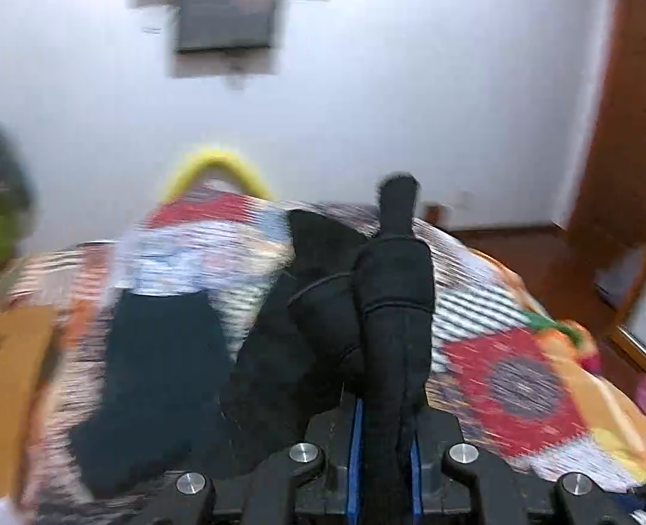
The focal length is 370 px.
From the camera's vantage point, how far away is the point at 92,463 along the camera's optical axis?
0.317 m

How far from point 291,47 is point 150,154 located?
2.256 feet

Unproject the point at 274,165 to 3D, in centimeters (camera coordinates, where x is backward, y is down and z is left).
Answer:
(-151.7, -40.6, 21.2)

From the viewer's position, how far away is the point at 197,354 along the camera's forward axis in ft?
1.519

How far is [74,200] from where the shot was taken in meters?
1.298

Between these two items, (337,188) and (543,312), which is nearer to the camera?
(543,312)

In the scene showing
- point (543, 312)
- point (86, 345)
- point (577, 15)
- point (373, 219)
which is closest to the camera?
point (86, 345)

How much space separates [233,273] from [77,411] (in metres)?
0.360

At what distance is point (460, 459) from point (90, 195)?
1646 mm

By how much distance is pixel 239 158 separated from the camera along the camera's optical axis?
1.456 meters

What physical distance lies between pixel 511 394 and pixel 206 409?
37.7 centimetres

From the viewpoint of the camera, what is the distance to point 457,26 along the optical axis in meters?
1.359

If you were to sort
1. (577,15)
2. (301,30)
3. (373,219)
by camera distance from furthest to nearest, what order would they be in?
(577,15), (301,30), (373,219)

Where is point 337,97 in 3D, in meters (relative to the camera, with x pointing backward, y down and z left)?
(-1.431, -0.687, -0.042)

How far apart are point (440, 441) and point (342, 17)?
1.559 metres

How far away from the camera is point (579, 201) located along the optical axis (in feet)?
6.324

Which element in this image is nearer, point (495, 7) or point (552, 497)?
point (552, 497)

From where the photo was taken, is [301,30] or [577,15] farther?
[577,15]

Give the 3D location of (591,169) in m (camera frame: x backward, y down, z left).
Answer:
(-1.798, -0.626, -1.626)

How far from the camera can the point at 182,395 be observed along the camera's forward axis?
39.1 centimetres

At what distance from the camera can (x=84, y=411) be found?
391mm

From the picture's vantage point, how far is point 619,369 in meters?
1.085

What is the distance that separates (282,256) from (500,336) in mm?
408
